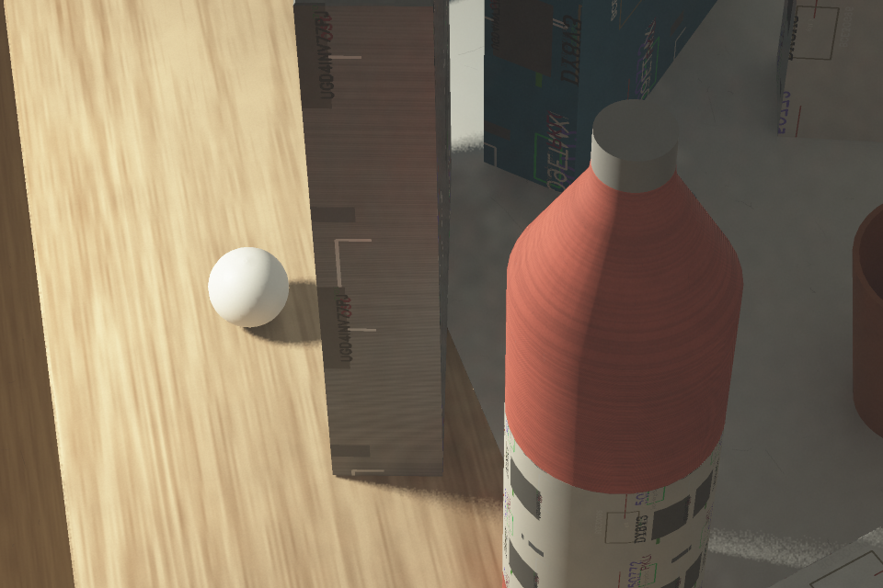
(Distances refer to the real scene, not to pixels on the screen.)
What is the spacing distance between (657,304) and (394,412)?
25.2 cm

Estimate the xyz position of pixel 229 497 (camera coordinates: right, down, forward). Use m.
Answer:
(-0.099, 0.096, 1.070)

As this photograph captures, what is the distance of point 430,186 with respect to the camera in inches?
36.27

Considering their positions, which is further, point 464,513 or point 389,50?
point 464,513

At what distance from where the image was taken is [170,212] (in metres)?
1.187

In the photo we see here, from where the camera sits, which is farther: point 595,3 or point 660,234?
point 595,3

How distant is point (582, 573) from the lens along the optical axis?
0.926 m

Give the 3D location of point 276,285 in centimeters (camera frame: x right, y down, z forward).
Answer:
(-8.1, -0.4, 111.4)

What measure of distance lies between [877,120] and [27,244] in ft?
4.023

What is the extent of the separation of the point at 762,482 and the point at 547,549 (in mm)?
182

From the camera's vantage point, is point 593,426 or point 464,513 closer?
point 593,426

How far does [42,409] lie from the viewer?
2.115 meters

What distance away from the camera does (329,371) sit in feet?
3.332

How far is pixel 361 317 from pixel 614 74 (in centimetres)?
25.3

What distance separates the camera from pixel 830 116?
1.200 m

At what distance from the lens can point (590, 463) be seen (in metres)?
0.867

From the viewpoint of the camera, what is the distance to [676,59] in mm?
1255
